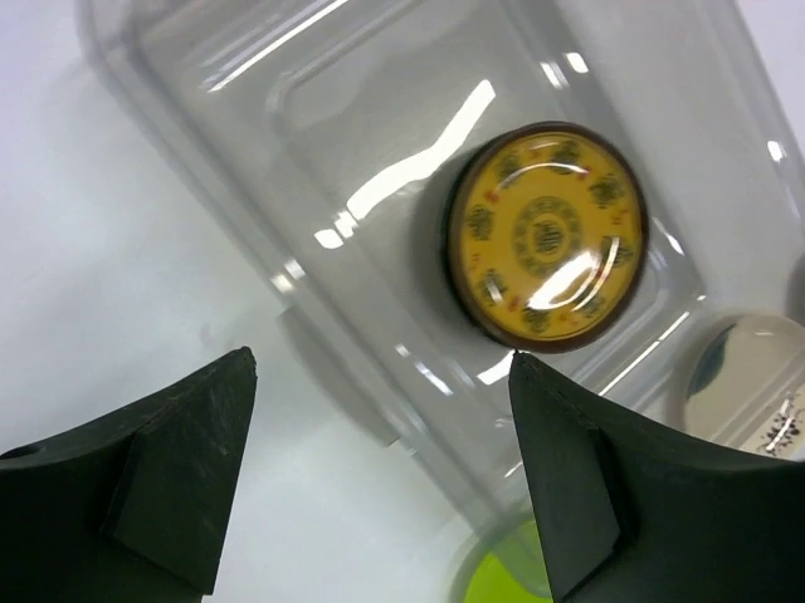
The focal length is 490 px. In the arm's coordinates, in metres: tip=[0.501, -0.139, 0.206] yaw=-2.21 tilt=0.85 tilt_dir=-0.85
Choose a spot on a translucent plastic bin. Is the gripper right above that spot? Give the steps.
Translucent plastic bin: pixel (322, 122)
Going straight down, the gripper lands at: (331, 317)
Gap right in the picture ≈ -0.005 m
Gap up in the picture ≈ 0.127 m
Picture right, in the arm's axes = (cos(yaw), sin(yaw)) = (cos(-2.21), sin(-2.21)) = (-0.597, -0.803)
Picture up, in the arm's axes = (-sin(yaw), cos(yaw)) = (0.803, -0.597)
Move = gap right × picture right + gap up × picture up = -0.005 × (-0.597, -0.803) + 0.127 × (0.803, -0.597) = (0.105, -0.072) m
Target = tip + move = (0.501, -0.139) + (0.105, -0.072) = (0.606, -0.211) m
Distance to move = √(0.105² + (-0.072)²) = 0.127 m
Lined up (within 0.02 m)? 0.127 ≥ 0.02, so no
